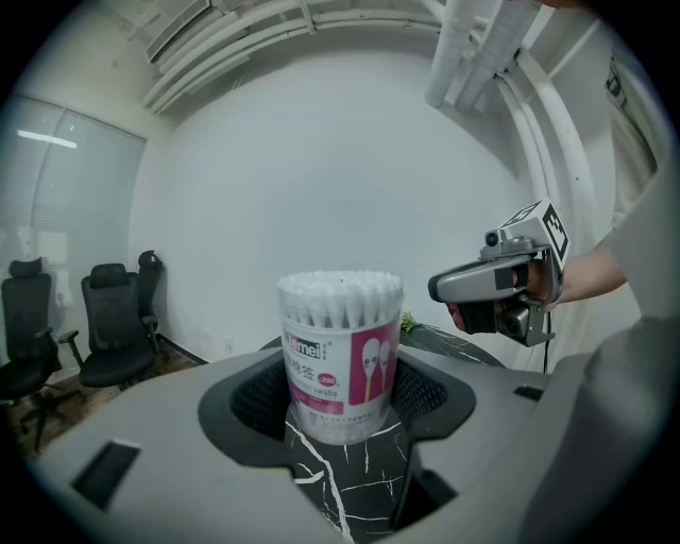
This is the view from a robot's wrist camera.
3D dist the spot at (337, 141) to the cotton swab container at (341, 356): 109.3 cm.
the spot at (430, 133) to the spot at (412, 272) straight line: 85.7 cm.
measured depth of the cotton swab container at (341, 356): 7.1 cm.
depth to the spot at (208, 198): 101.7 cm.
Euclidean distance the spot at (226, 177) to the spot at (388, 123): 118.1 cm.
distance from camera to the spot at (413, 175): 75.6 cm.
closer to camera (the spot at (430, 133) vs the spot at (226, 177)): The spot at (430, 133).
